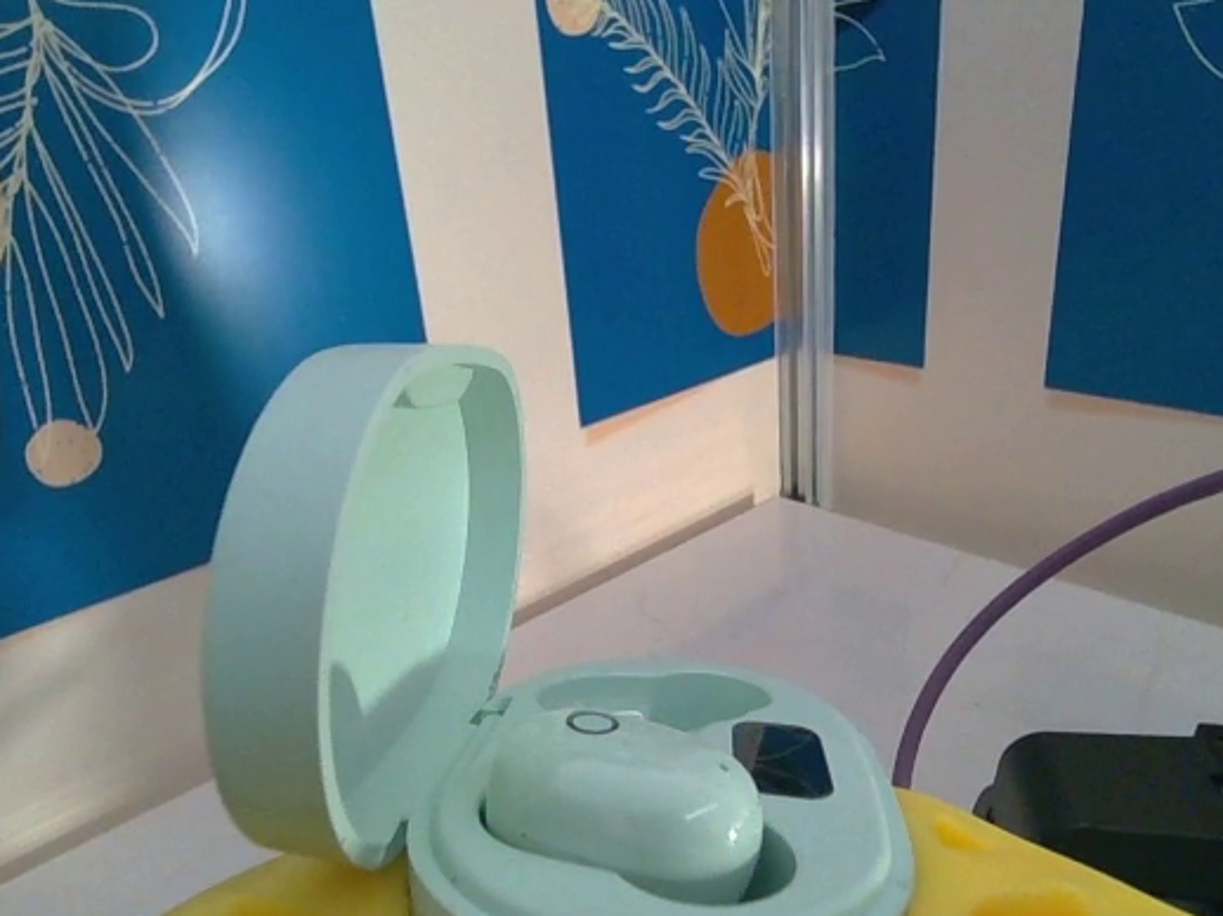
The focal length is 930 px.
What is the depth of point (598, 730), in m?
0.074
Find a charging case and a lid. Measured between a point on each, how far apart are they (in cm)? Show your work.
Charging case: at (357, 714), depth ≈ 8.0 cm
Lid: at (362, 584), depth ≈ 8.2 cm
Gap across the image ≈ 1.1 cm
Depth gap = 8.2 - 8.0 = 0.2 cm
Distance = √(gap across the image² + depth gap²) = √(1.1² + 0.2²) = 1.1 cm
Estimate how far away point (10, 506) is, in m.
0.480
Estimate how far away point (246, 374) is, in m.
0.551
